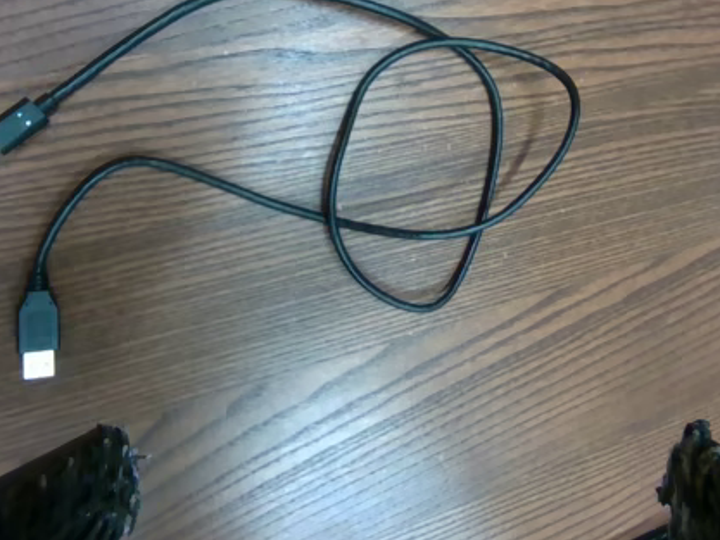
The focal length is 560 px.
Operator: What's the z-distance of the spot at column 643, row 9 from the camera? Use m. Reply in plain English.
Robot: The depth of the spot at column 643, row 9 is 0.294 meters.
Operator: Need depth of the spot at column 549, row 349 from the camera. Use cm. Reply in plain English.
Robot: The spot at column 549, row 349 is at a depth of 33.2 centimeters.
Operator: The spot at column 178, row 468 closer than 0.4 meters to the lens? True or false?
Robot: True.
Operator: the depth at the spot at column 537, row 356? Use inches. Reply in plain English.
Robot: From the lens, the spot at column 537, row 356 is about 13.1 inches away.
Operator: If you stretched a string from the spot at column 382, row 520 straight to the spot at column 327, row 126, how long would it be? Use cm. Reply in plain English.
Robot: As the crow flies, the spot at column 382, row 520 to the spot at column 327, row 126 is 22.8 centimeters.
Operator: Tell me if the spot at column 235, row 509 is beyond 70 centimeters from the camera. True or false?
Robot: False.
